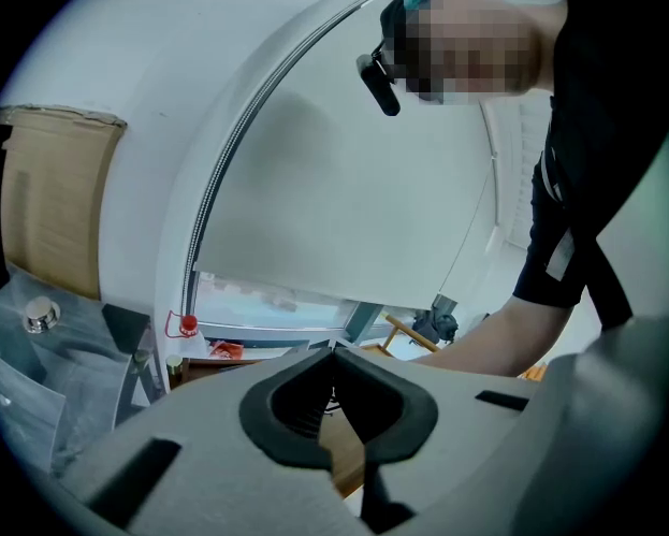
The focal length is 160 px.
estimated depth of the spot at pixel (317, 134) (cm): 36
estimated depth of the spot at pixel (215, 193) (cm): 30
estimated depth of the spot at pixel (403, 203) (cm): 63
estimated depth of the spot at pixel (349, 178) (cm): 46
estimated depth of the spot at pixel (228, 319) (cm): 62
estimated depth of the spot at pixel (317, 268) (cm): 53
